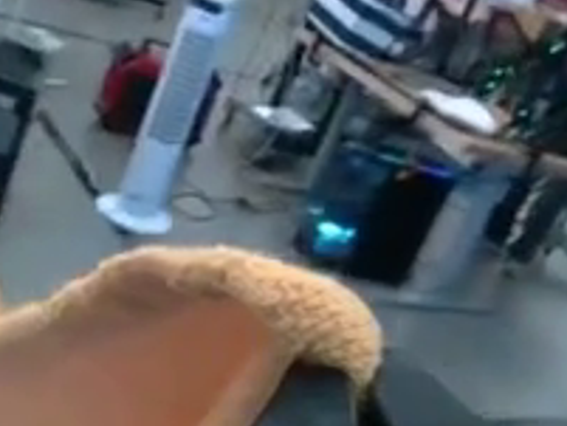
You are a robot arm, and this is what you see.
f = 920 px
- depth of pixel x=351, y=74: 3.92 metres
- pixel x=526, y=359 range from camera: 3.89 metres
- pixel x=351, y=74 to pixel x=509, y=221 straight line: 1.05 metres
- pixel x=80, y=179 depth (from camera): 3.78 metres
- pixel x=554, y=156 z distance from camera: 3.89 metres
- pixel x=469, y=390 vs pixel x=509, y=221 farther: pixel x=509, y=221
